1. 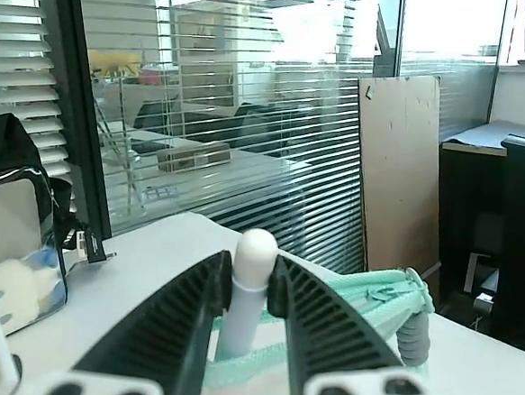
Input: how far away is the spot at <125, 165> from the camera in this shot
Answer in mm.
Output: 773 mm
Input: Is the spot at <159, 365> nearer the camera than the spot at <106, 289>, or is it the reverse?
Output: the spot at <159, 365>
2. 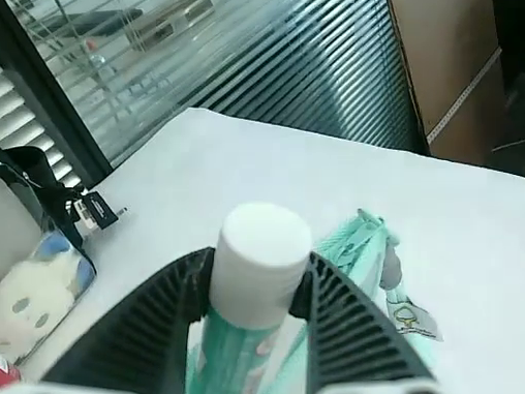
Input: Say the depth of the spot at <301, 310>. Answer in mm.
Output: 121 mm
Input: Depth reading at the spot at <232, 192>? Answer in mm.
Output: 541 mm
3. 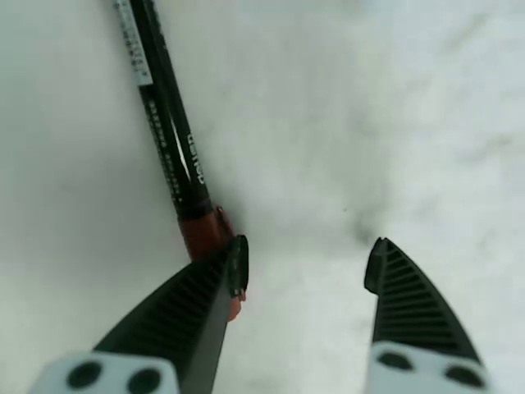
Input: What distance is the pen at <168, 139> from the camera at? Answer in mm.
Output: 118 mm
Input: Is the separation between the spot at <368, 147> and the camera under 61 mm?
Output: nope
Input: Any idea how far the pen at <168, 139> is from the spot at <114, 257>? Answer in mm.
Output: 57 mm
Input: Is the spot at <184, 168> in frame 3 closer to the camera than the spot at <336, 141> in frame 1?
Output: yep
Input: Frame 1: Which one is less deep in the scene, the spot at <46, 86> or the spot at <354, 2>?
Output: the spot at <46, 86>
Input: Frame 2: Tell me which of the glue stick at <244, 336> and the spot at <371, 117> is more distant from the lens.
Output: the spot at <371, 117>
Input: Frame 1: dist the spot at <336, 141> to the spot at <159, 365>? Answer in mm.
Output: 1173 mm
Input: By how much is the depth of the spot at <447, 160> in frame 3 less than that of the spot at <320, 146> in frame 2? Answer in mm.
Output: 429 mm
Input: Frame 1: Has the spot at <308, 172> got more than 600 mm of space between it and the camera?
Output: yep
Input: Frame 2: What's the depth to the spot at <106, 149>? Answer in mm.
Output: 697 mm
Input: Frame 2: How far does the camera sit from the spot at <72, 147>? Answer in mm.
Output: 646 mm
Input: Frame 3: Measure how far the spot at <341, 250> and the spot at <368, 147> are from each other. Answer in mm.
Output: 41 mm
